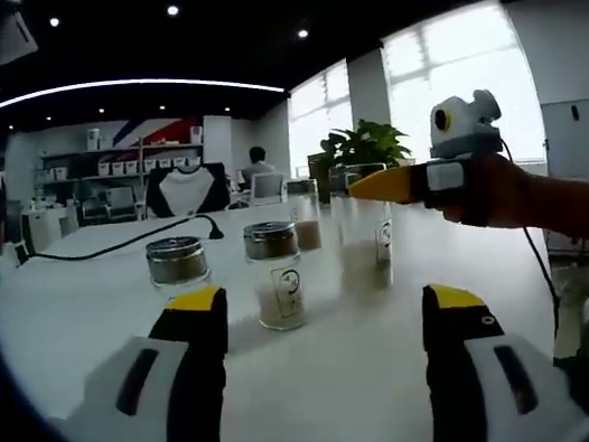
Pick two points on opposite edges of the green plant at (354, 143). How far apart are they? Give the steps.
Actual size ≈ 34.9 cm
Opposite edges: (320, 144), (399, 142)
Size in the image = √((399 − 320)² + (144 − 142)²) = 79 px
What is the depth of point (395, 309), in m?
0.192
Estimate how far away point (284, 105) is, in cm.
450.2
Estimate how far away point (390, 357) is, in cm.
12.8
